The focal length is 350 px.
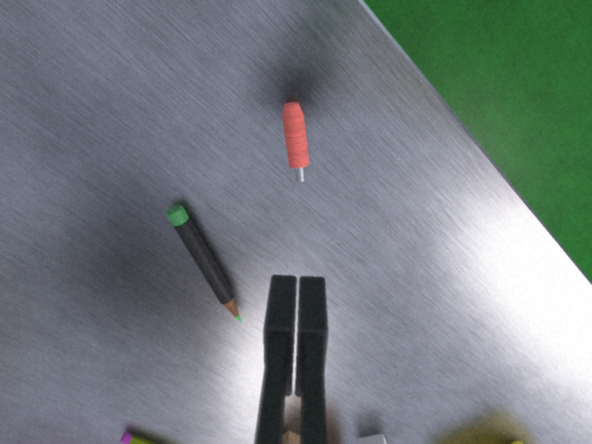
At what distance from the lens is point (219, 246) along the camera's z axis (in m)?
0.247

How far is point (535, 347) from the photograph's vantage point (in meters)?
0.293

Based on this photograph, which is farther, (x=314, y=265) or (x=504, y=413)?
(x=504, y=413)

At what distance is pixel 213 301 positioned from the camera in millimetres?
271

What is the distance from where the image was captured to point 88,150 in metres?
0.214

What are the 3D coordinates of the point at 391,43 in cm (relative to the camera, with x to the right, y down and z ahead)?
(5.0, -9.4, 18.4)

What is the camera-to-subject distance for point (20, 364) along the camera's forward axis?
0.309 metres

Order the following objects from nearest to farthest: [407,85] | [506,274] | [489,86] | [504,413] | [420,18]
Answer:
[407,85], [506,274], [504,413], [420,18], [489,86]

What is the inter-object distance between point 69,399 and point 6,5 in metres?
0.326

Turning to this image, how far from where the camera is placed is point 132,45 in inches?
7.31

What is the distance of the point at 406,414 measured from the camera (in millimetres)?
339

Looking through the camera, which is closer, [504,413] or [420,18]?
[504,413]

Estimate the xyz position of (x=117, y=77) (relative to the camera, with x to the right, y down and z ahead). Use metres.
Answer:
(-0.099, -0.080, 0.193)

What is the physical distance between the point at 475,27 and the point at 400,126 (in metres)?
0.683

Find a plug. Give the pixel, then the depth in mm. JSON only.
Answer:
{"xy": [295, 139], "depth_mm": 197}

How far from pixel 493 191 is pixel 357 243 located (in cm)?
9.3

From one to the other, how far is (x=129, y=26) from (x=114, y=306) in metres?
0.201

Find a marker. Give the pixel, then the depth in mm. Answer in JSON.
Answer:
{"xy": [202, 257], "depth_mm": 238}

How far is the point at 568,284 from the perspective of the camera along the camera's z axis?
0.854 ft
